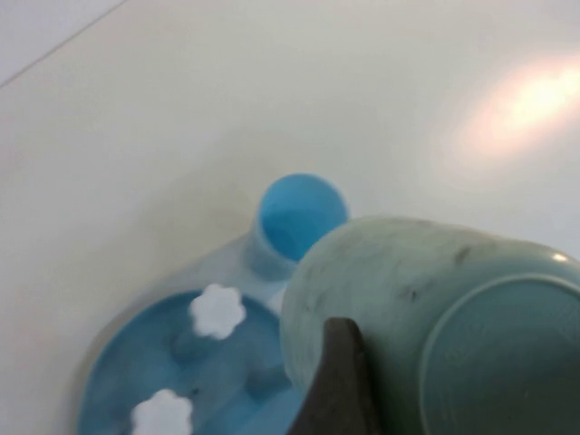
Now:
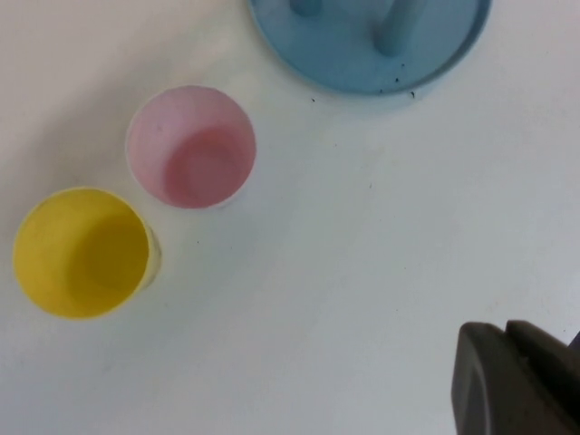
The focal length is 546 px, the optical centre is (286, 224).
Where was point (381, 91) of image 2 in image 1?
out of view
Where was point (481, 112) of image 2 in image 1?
out of view
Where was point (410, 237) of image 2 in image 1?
out of view
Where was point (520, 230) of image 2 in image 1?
out of view
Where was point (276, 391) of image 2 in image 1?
out of view
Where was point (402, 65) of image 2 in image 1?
out of view
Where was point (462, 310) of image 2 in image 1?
out of view
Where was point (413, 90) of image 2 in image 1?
out of view
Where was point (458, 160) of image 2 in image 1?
out of view
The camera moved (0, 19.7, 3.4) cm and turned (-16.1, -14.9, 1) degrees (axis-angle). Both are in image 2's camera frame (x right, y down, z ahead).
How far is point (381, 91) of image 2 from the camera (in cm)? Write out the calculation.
Match in image 1: out of view, so can't triangulate
Depth ≈ 42.5 cm
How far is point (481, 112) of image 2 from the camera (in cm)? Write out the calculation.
Match in image 1: out of view, so can't triangulate
Depth ≈ 42.7 cm
